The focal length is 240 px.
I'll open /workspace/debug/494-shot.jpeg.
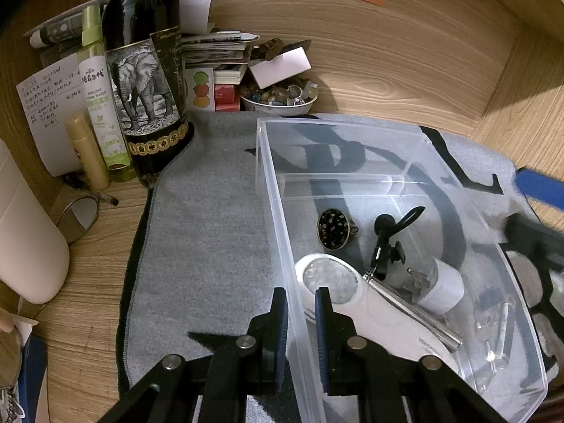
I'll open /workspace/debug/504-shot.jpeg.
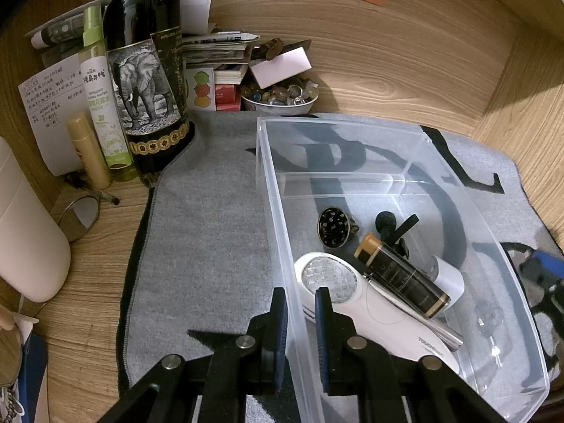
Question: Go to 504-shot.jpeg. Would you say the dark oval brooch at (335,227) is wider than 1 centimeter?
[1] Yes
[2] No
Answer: 1

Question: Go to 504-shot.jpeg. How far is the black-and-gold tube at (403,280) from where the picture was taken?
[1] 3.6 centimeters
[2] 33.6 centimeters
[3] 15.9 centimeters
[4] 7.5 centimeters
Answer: 3

